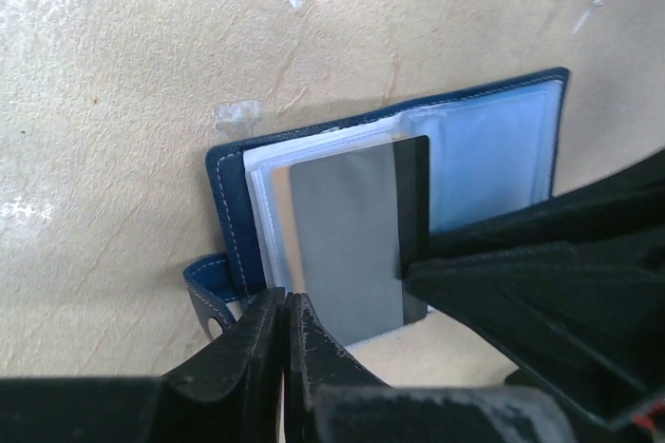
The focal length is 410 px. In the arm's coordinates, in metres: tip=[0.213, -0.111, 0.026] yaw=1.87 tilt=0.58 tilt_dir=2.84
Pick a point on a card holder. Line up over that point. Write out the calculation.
Card holder: at (224, 278)
Going straight down, the gripper lands at: (279, 286)
Gap right in the picture: about -0.020 m
Gap up in the picture: about 0.004 m
Picture right, in the arm's axes = (cos(yaw), sin(yaw)) = (cos(1.87), sin(1.87)) = (-0.295, 0.956)
Picture up, in the arm's axes = (-sin(yaw), cos(yaw)) = (-0.956, -0.295)
Move = gap right * picture right + gap up * picture up = -0.020 * (-0.295, 0.956) + 0.004 * (-0.956, -0.295) = (0.002, -0.020) m
Target = tip + move = (0.213, -0.111) + (0.002, -0.020) = (0.215, -0.131) m
Length of the move = sqrt(0.002^2 + (-0.020)^2) = 0.02010 m
Already lined up (within 0.02 m)? 0.02010 >= 0.02, so no
